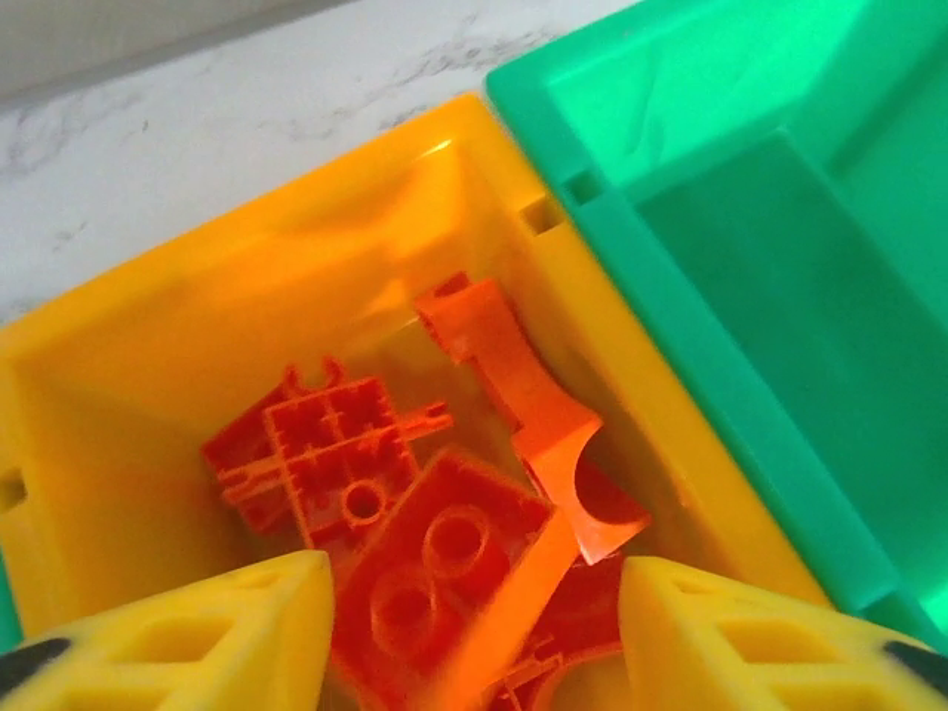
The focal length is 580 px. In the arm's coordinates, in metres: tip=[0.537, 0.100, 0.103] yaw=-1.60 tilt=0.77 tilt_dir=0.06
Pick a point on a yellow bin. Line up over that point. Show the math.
Yellow bin: pixel (222, 282)
Where the gripper would land: (489, 581)
Offset right in the image: about -0.056 m
Offset up in the image: about 0.059 m
Image right, in the arm's axes = (cos(yaw), sin(yaw)) = (cos(-1.60), sin(-1.60)) = (-0.029, -1.000)
Image up, in the arm's axes = (-sin(yaw), cos(yaw)) = (1.000, -0.029)
Move = offset right * image right + offset up * image up = -0.056 * (-0.029, -1.000) + 0.059 * (1.000, -0.029) = (0.061, 0.054) m
New position = tip + move = (0.537, 0.100) + (0.061, 0.054) = (0.598, 0.154) m
Length of the move = sqrt(0.061^2 + 0.054^2) = 0.081 m
Lined up already (within 0.02 m)? 0.081 >= 0.02, so no
